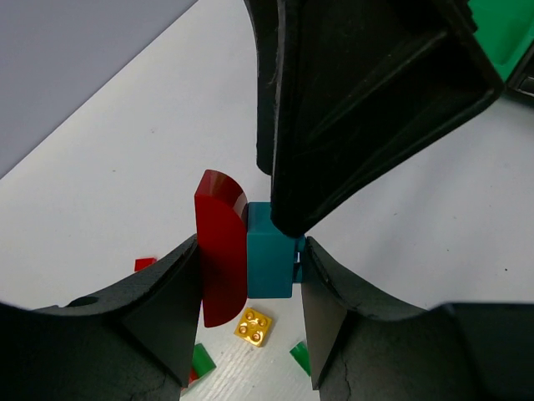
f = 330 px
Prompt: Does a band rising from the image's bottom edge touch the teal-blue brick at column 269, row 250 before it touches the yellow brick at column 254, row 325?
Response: no

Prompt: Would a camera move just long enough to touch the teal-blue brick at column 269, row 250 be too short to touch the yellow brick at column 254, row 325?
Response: yes

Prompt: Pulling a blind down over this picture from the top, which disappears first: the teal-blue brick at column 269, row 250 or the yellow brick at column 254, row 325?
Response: the teal-blue brick

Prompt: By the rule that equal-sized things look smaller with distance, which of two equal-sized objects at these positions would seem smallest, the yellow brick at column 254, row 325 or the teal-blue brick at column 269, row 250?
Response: the yellow brick

